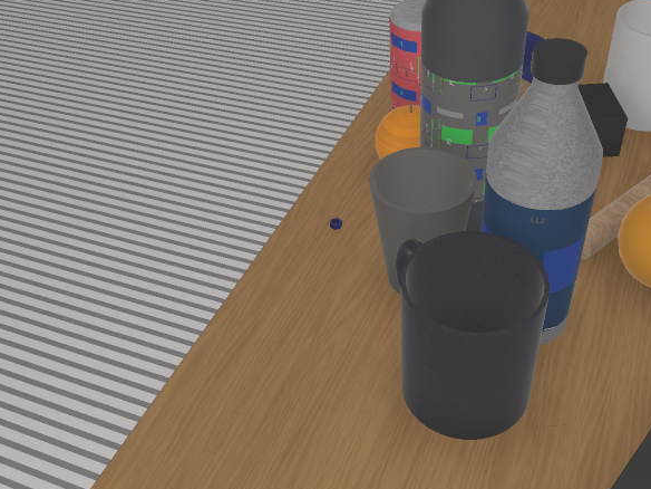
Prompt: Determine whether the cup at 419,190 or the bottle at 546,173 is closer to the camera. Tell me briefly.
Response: Pretty sure it's the bottle.

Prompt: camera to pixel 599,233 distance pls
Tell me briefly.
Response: The camera is 0.580 metres from pixel 599,233.

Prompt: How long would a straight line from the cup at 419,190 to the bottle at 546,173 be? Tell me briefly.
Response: They're about 0.157 metres apart.

